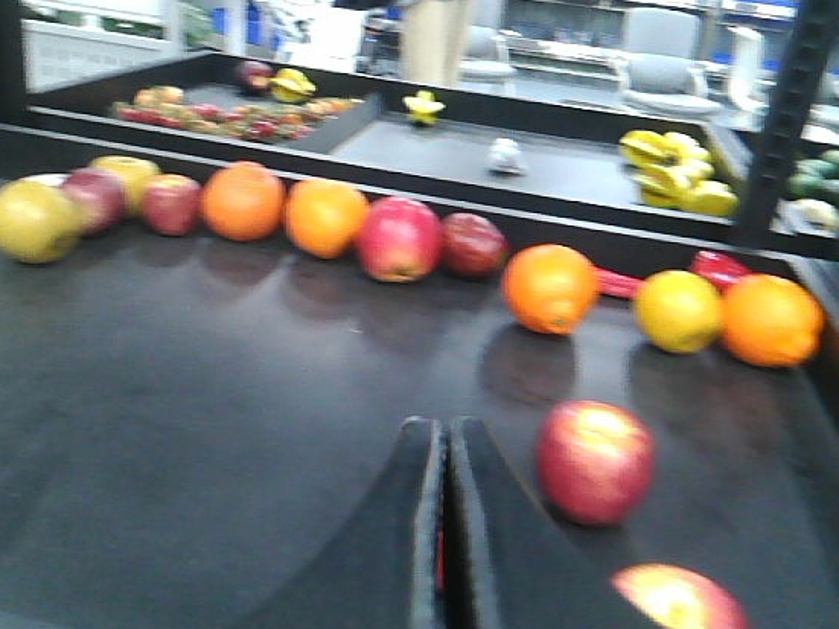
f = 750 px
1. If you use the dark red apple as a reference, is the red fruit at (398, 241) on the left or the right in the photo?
right
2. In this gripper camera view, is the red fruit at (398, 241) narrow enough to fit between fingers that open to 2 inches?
no
